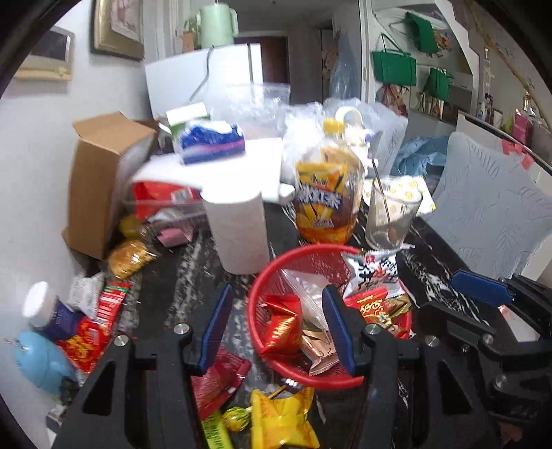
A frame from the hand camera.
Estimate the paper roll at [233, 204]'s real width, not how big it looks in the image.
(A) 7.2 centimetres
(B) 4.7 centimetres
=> (A)
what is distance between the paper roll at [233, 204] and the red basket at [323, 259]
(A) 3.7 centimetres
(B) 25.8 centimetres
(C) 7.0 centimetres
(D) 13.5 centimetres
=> (D)
